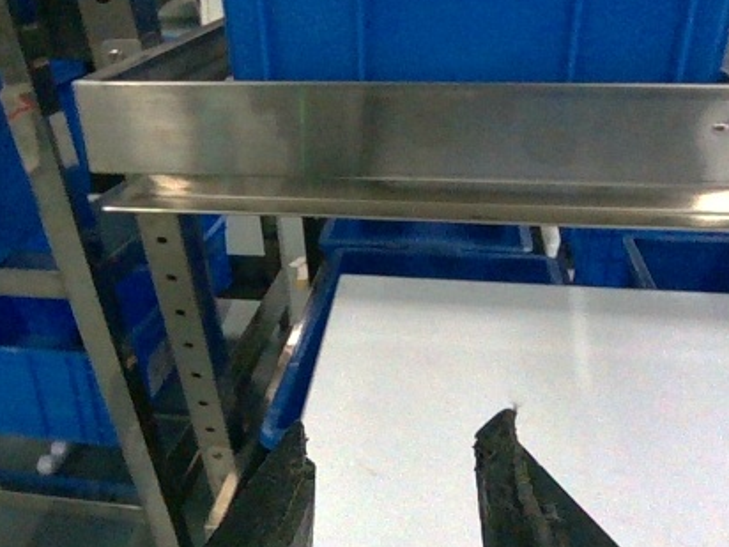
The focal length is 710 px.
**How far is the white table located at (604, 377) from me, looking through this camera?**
Approximately 0.493 m.

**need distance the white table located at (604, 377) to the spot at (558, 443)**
roughly 0.071 m

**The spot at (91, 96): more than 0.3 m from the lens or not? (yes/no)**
yes

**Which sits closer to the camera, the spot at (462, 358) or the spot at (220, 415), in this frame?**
Going with the spot at (462, 358).

